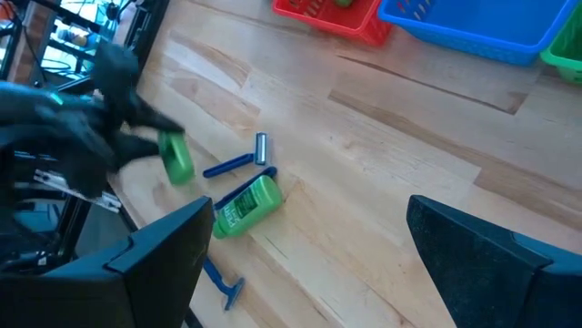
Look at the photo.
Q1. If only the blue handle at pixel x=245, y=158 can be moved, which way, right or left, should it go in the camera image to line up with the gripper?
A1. right

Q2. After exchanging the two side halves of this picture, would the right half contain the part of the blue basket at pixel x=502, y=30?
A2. no

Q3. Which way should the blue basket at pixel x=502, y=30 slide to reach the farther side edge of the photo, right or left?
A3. left

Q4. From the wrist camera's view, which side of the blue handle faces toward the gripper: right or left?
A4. right

